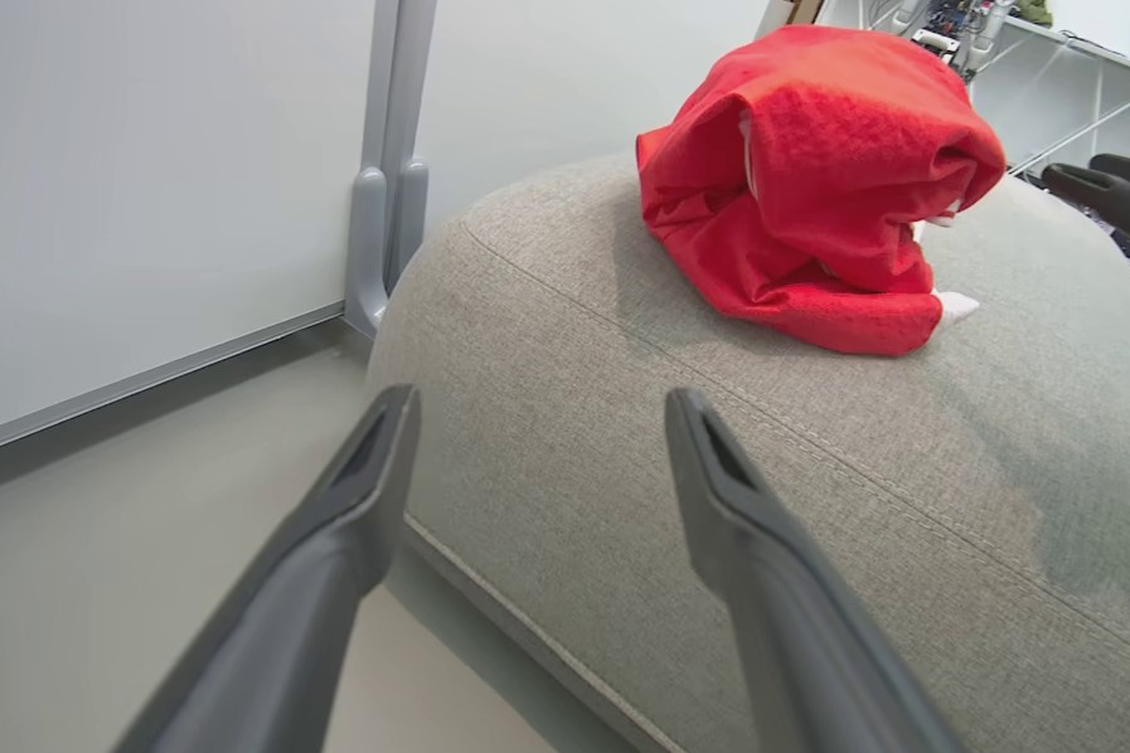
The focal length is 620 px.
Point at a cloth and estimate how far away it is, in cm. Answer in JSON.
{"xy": [829, 145], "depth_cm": 25.6}
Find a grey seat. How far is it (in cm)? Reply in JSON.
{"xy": [1008, 472], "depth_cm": 28.6}
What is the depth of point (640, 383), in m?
0.32
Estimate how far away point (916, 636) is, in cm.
27.1
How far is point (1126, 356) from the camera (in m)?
0.39
